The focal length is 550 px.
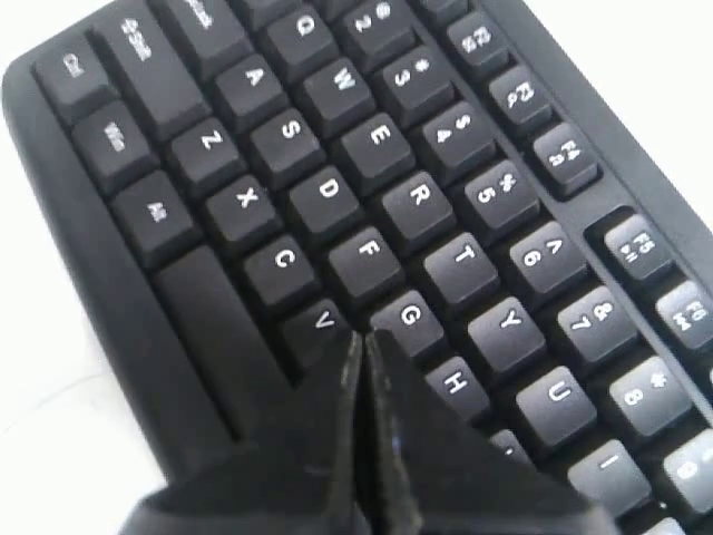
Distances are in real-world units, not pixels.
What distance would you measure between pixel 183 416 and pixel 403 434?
8.0 centimetres

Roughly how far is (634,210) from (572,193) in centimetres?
1.5

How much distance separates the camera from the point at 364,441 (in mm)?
104

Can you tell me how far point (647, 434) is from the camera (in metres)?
0.125

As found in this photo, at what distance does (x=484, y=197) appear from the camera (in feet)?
0.453

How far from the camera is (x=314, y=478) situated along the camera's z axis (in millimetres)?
61

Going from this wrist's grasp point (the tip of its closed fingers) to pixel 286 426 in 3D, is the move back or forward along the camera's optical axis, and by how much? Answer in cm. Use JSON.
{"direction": "back", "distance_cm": 4.4}

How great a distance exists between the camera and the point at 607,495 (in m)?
0.123

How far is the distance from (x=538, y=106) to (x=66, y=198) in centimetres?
12.7

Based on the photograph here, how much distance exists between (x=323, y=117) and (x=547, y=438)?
0.312ft

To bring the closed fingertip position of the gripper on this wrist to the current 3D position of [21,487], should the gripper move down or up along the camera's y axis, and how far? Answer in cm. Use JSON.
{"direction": "down", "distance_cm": 3.2}

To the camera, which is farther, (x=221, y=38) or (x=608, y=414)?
(x=221, y=38)

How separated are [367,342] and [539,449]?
0.051 m

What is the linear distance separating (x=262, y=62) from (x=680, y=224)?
115 mm

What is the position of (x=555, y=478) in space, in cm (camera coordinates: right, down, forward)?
(4.5, 5.3, 12.5)

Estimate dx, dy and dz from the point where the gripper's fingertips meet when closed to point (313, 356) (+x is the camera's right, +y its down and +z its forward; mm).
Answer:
(-12, -7, 13)

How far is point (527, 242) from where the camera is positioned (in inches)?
5.33

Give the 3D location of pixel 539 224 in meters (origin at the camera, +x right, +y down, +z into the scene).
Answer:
(0.046, -0.005, 0.138)

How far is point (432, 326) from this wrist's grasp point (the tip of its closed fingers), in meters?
0.025

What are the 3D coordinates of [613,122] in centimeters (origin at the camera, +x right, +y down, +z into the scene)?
(6.7, -3.2, 14.4)

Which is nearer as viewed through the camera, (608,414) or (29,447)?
(608,414)

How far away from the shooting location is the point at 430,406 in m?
0.084

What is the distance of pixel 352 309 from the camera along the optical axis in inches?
5.32

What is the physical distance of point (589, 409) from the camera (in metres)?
0.127
